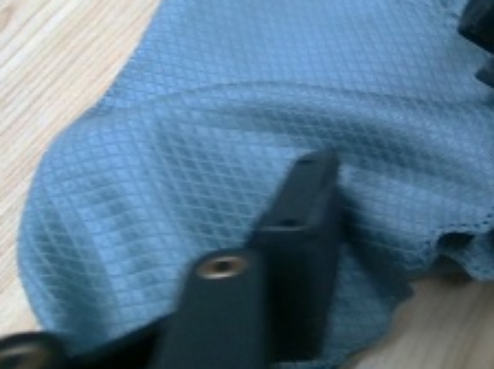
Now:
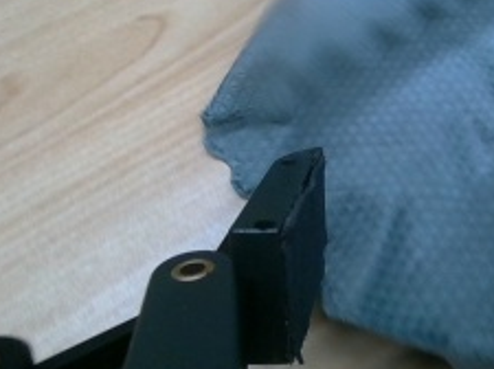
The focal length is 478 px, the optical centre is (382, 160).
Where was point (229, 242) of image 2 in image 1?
on the gripper
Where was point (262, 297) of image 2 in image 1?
on the gripper
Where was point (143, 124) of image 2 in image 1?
out of view
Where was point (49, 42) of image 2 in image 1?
out of view
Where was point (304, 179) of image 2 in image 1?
on the gripper
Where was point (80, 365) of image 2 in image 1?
on the gripper
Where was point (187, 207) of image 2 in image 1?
out of view
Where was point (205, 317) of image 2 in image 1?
on the gripper
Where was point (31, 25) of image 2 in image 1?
out of view
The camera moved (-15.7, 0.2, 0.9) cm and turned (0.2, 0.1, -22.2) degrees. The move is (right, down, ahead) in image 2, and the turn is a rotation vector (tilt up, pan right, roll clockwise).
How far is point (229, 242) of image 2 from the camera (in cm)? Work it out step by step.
Match in image 1: it moves with the camera, so can't triangulate
Depth ≈ 7.0 cm
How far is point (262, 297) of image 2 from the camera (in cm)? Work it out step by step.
Match in image 1: it moves with the camera, so can't triangulate
Depth ≈ 7.0 cm
